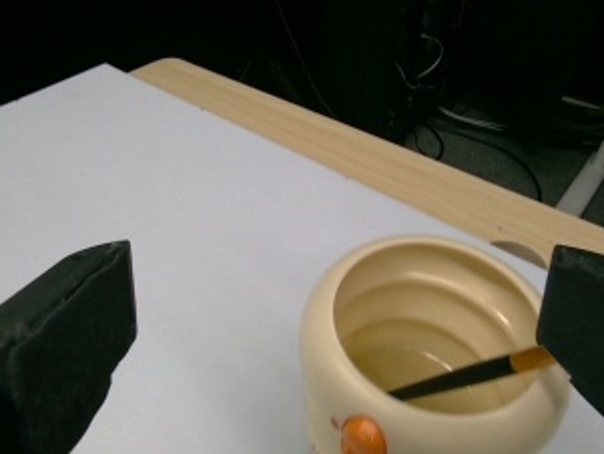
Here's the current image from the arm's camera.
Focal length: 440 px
### From where the camera stands, is the cream pot @ x=428, y=356 or point x=53, y=207 closer?
cream pot @ x=428, y=356

### Checking: how far is point x=131, y=225 from my camera right now (metres)? Just the number.
0.353

### How far off is point x=336, y=203 from whoever took this picture (metres)? Just the number.
0.364

### Is it the case that point x=562, y=406 lies farther from the camera than point x=496, y=193?
Nope

### Tell me the distance from the viewpoint to point x=49, y=203. Use metres. Just the number.
0.376

### In three-dimensional space, how far apart are the cream pot @ x=428, y=356 and point x=552, y=240 (metres)? Just the number.
0.202

### So how far away from us is point x=552, y=240 in this picture (metres)? Just the number.
0.357

